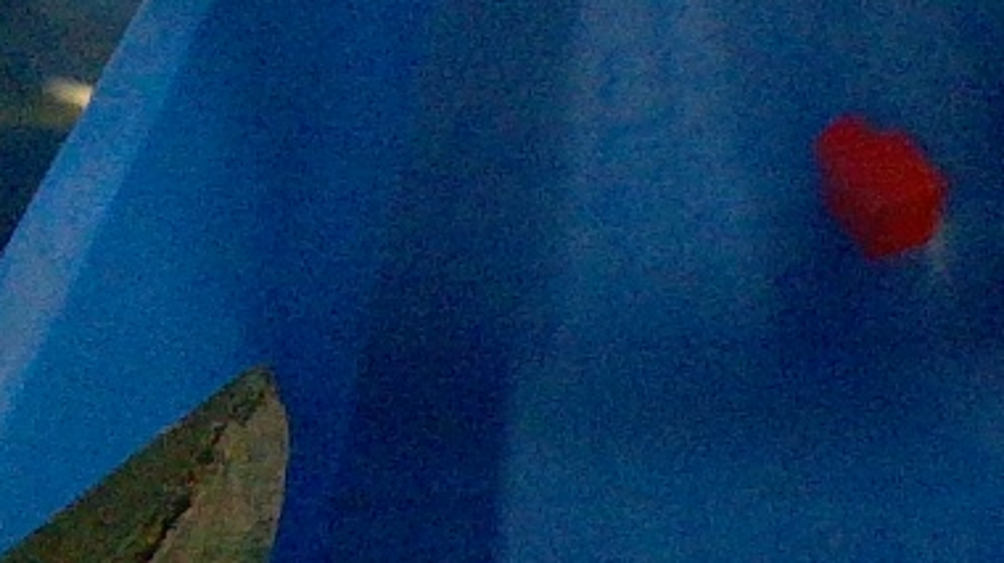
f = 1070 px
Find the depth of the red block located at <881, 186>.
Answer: 16.6in or so.
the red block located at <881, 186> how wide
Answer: That'd be about 2.5in.
